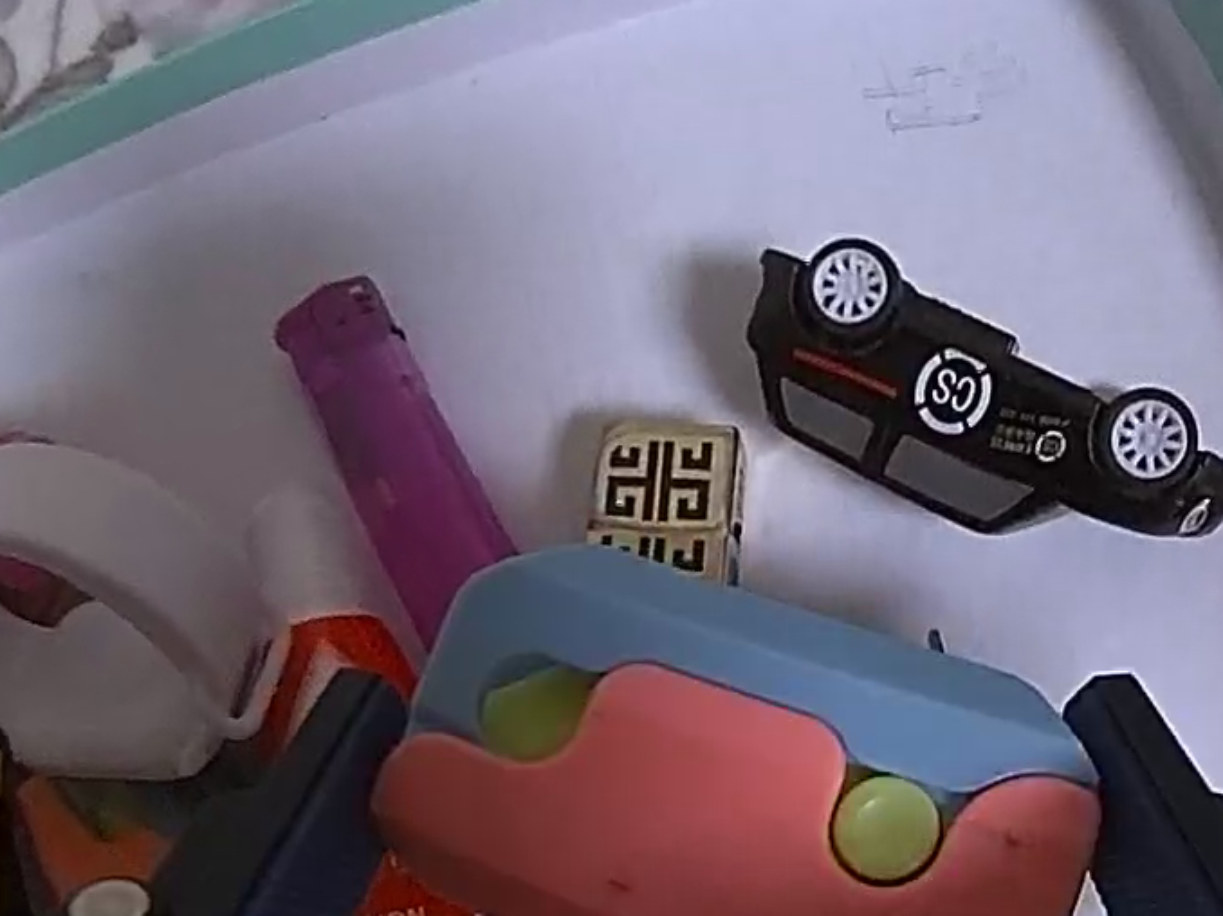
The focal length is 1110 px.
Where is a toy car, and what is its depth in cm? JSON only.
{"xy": [983, 412], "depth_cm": 13.9}
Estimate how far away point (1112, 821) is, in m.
0.099
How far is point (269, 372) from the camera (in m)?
0.191
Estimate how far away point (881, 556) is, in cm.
16.4
